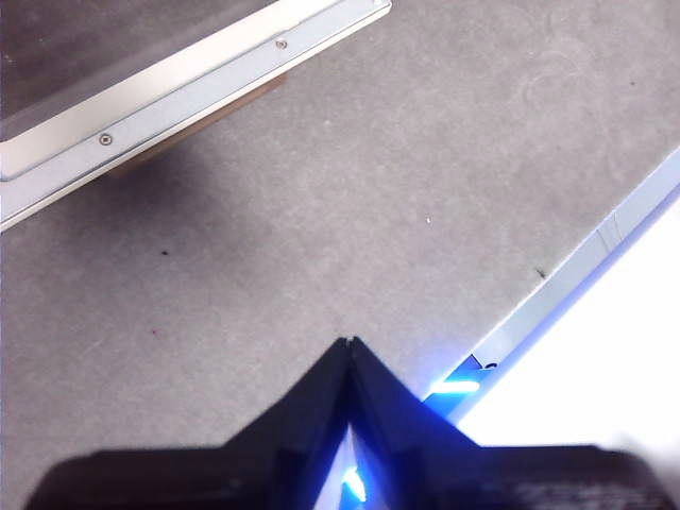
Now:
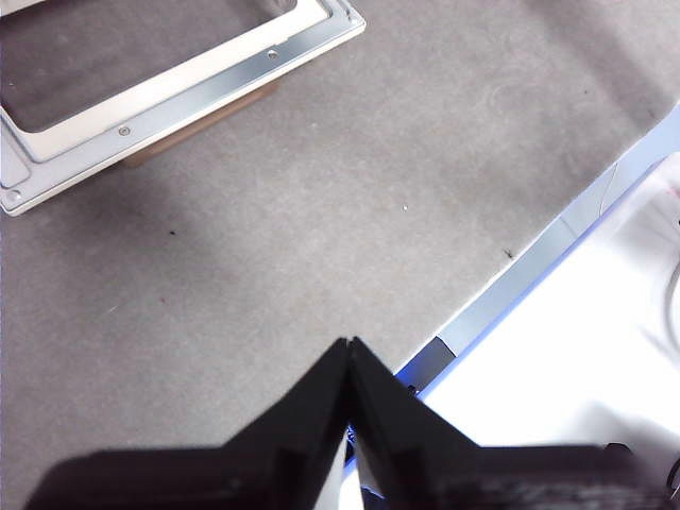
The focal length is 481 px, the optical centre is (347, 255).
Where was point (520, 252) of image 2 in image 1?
[552, 270]
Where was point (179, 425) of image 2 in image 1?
hidden
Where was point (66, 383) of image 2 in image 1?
[46, 429]
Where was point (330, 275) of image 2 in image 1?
[344, 300]
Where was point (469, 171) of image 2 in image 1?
[500, 177]
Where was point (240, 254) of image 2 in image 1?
[242, 277]
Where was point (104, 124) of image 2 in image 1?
[83, 131]
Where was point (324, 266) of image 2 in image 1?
[337, 289]
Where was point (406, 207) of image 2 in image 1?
[429, 220]
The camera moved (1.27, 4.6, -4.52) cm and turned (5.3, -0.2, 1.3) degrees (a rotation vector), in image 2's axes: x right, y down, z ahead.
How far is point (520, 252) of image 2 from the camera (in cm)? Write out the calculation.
Same point in image 1: (552, 270)
Lens distortion: small
Without the rotation = (552, 270) rotated by (-5.3, 0.2, -1.3) degrees = (556, 310)
Parallax in y = 310 - 252 = 58 px
Pixels from centre = 310 - 255 = 55 px
Depth = (focal length * move down - pixels from centre * move ahead) / parallax = (481 * 4.6 - 55 * (-4.52)) / 58 = (2212.6 - (-248.6)) / 58 = 2461.2 / 58 = 42.4 cm
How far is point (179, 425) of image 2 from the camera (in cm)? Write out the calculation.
Same point in image 1: hidden, so can't triangulate
Depth ≈ 31.9 cm
